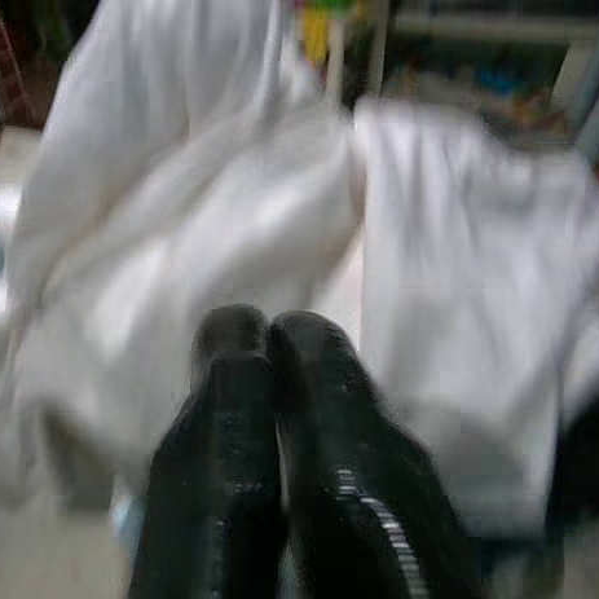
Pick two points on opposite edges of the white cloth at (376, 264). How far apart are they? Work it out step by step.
Real span ≈ 26.7 cm
Edges: (10, 231), (594, 285)
Span in the image = sqrt((594 - 10)^2 + (285 - 231)^2) = 586 px
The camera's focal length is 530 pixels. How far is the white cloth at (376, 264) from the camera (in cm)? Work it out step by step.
Distance = focal length * real span / span in the image = 530 * 26.7 / 586 = 24.1 cm
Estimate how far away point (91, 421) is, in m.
0.25
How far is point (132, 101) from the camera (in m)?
0.25
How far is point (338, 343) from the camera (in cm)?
8.1
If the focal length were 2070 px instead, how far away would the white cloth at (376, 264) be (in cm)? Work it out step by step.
Distance = focal length * real span / span in the image = 2070 * 26.7 / 586 = 94.3 cm
